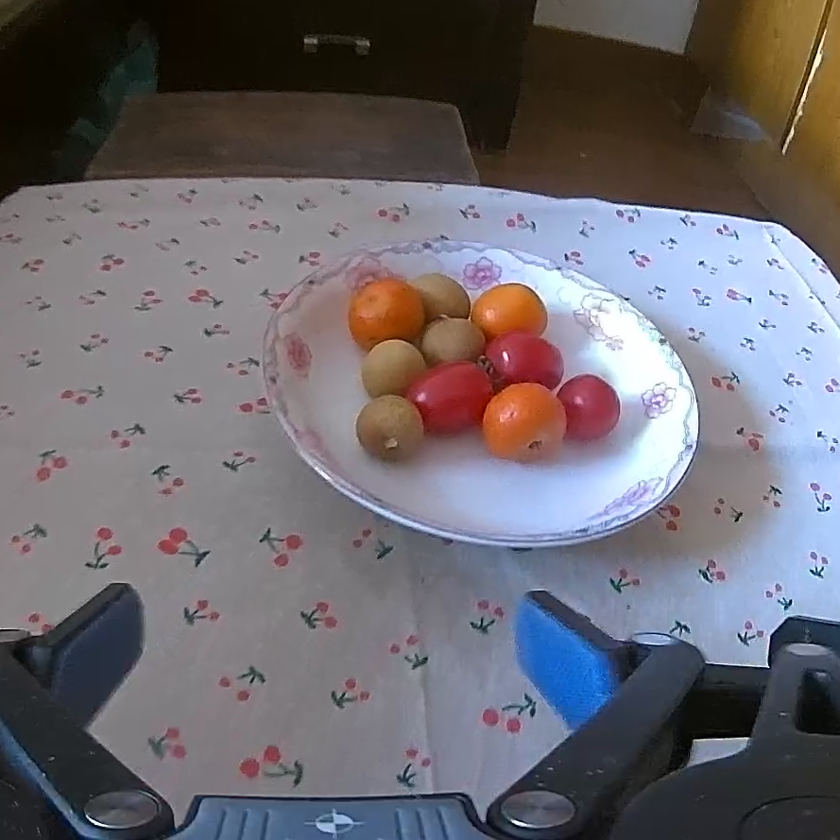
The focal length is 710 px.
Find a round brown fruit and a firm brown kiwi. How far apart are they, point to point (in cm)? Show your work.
Round brown fruit: at (390, 432), depth ≈ 26.7 cm
Firm brown kiwi: at (448, 338), depth ≈ 30.2 cm
Gap in the image plane ≈ 5.0 cm
Depth gap = 30.2 - 26.7 = 3.5 cm
Total distance = sqrt(gap in the image plane^2 + depth gap^2) = sqrt(5.0^2 + 3.5^2) = 6.1 cm
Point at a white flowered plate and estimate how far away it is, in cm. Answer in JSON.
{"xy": [454, 491], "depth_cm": 27.0}
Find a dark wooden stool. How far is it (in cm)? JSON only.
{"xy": [164, 133], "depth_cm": 49.5}
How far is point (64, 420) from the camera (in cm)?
29.1
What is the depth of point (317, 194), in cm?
43.5
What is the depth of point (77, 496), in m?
0.266
